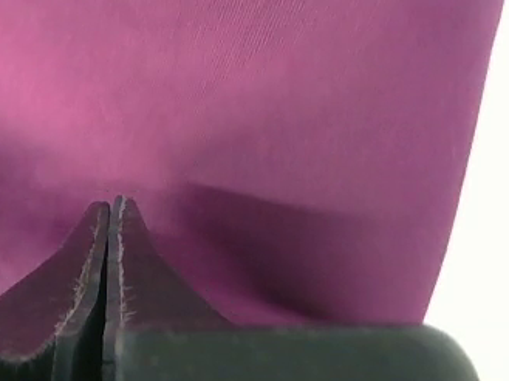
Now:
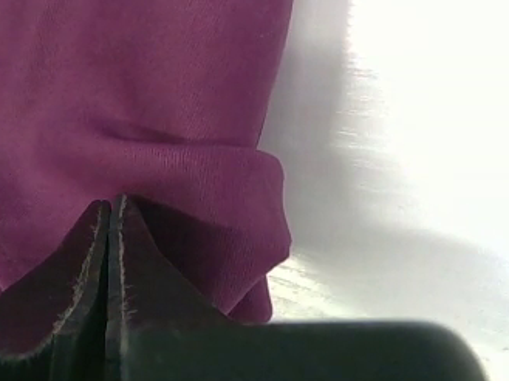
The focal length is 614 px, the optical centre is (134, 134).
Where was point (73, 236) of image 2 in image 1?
on the gripper
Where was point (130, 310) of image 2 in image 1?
on the gripper
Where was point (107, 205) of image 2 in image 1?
on the gripper
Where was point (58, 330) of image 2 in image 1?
on the gripper
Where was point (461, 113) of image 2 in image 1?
out of view
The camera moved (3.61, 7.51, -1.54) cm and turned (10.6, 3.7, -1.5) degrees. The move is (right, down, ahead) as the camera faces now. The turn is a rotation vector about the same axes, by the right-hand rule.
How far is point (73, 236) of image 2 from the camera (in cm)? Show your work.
Same point in image 1: it moves with the camera, so can't triangulate
Depth by eye ≈ 11.7 cm
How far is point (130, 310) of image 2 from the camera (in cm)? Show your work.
Same point in image 1: it moves with the camera, so can't triangulate
Depth by eye ≈ 8.2 cm
